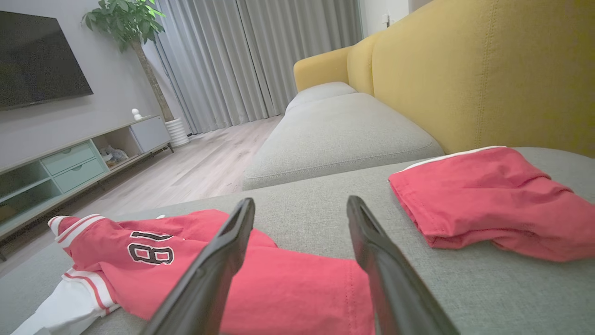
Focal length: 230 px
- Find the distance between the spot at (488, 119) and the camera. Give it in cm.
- 47.3 centimeters
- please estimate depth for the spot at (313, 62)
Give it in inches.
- 100.6 inches
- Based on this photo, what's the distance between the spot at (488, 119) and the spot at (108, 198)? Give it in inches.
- 96.9 inches
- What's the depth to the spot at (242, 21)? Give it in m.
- 3.152 meters
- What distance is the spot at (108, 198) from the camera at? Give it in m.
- 1.887 meters
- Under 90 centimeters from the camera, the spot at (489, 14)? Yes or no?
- Yes
